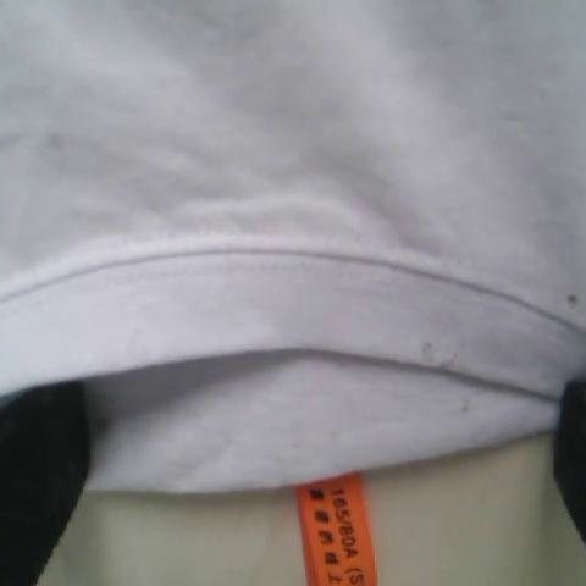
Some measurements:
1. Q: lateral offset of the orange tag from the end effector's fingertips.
right: 0.2 cm
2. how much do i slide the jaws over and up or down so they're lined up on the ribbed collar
left: 0.5 cm, up: 3.1 cm
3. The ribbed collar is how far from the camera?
9.9 cm
